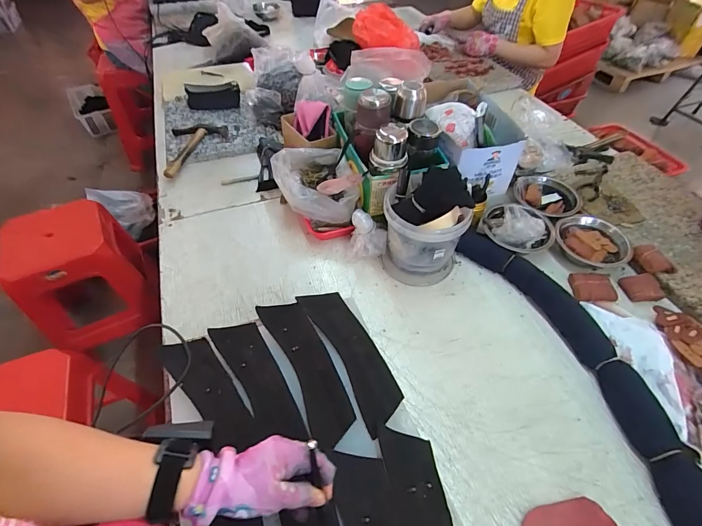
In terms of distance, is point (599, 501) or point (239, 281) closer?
point (599, 501)

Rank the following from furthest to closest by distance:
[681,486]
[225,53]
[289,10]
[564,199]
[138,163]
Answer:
[138,163]
[289,10]
[225,53]
[564,199]
[681,486]

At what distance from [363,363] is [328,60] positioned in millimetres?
1159

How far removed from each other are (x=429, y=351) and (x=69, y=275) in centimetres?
114.0

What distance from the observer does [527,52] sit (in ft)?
4.232

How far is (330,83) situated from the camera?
3.285 feet

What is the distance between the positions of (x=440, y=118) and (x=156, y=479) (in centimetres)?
76.6

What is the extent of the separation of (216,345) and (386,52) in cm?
89.0

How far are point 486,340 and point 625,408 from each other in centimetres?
21.3

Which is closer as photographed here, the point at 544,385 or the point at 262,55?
the point at 544,385

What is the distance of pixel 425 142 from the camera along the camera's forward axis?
2.315 ft

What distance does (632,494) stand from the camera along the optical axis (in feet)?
1.599

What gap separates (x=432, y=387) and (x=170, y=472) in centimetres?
38.9

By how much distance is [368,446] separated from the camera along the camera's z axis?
0.456m

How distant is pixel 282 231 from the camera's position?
831 mm

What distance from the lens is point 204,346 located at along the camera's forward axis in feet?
1.803

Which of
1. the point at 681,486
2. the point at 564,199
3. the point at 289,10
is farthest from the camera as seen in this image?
the point at 289,10

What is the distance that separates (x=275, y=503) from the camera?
0.349m

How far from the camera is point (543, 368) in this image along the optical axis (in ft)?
1.979

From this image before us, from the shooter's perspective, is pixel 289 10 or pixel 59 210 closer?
pixel 59 210

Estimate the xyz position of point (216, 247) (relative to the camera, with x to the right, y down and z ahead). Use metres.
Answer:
(-0.295, -0.034, 0.795)

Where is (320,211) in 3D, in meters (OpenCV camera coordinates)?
(-0.065, -0.108, 0.760)

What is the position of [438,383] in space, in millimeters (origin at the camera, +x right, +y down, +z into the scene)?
(142, 196, 590)
